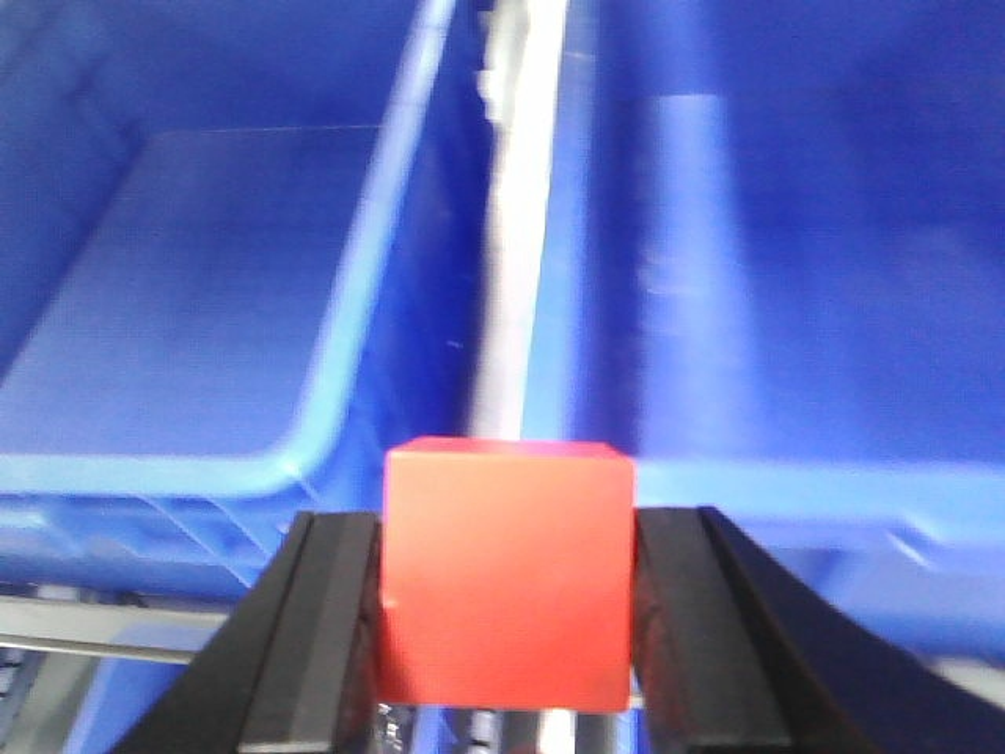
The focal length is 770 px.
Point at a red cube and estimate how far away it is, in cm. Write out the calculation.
Position in the image: (506, 574)
Opposite edges: (381, 570), (633, 578)
Apparent size = sqrt((633 - 381)^2 + (578 - 570)^2) = 252 px
True size: about 3.2 cm
Distance = focal length * true size / apparent size = 770 * 3.2 / 252 = 9.8 cm
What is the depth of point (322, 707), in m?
0.074
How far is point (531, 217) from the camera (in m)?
0.556
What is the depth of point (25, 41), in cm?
53.4
